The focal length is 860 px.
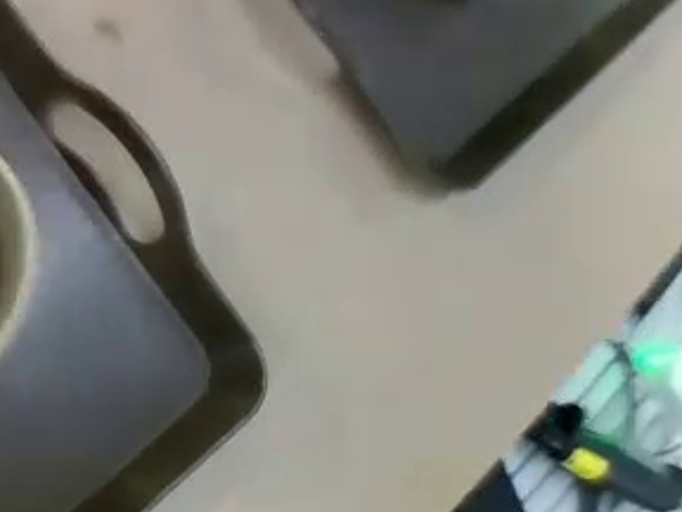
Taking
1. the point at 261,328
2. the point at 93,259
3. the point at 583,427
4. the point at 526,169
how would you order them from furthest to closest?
1. the point at 583,427
2. the point at 526,169
3. the point at 261,328
4. the point at 93,259

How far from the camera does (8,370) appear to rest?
1.317ft

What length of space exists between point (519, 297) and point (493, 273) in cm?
2.6

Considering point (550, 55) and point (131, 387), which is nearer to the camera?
point (131, 387)

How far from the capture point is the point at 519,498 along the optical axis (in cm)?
72.5

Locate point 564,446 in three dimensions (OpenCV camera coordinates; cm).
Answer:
(19.5, 16.1, 71.5)

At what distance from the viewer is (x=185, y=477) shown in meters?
0.416

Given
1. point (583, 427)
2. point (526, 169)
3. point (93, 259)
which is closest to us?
point (93, 259)

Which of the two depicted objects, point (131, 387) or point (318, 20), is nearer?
point (131, 387)

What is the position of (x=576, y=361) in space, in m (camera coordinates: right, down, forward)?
(0.165, 0.071, 0.583)

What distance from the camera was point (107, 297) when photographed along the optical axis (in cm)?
42.8

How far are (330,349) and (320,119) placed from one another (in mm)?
133

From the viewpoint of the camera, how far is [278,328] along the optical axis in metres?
0.477

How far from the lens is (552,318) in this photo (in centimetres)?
57.4

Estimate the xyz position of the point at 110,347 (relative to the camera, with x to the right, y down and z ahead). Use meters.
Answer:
(-0.118, 0.045, 0.427)

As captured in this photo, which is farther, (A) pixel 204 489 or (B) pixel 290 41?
(B) pixel 290 41

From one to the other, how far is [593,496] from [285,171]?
0.483m

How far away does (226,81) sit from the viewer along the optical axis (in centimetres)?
47.1

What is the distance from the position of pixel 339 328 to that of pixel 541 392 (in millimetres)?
161

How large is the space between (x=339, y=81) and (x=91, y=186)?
162mm

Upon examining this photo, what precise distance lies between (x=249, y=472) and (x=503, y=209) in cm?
23.7

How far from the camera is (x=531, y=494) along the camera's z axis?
741 mm

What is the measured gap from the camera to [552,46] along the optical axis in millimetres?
582
